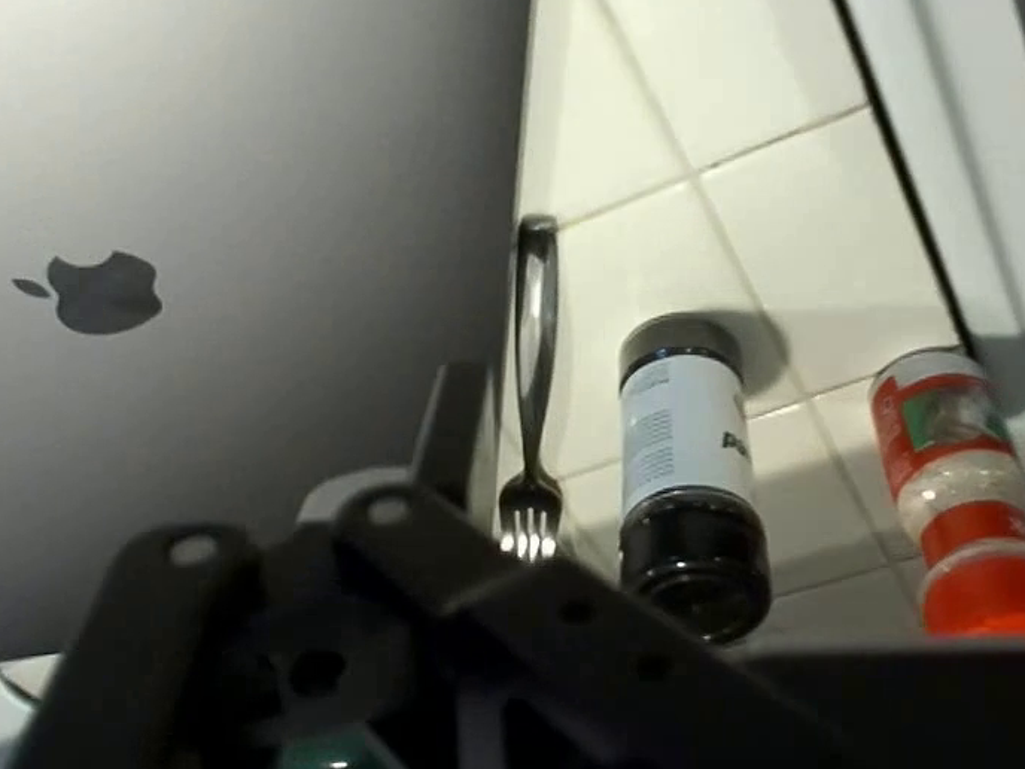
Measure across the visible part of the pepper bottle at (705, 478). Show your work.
Real span ≈ 4.2 cm
Edge pixels: (622, 482), (753, 476)
Span in pixels = sqrt((753 - 622)^2 + (482 - 476)^2) = 131 px
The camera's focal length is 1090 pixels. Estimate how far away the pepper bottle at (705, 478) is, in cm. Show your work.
Distance from the camera = focal length * real span / span in pixels = 1090 * 4.2 / 131 = 34.9 cm
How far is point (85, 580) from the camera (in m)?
0.394
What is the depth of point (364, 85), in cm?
30.3
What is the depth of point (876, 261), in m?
0.375
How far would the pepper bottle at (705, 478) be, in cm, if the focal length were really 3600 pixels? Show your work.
Distance from the camera = focal length * real span / span in pixels = 3600 * 4.2 / 131 = 115.4 cm
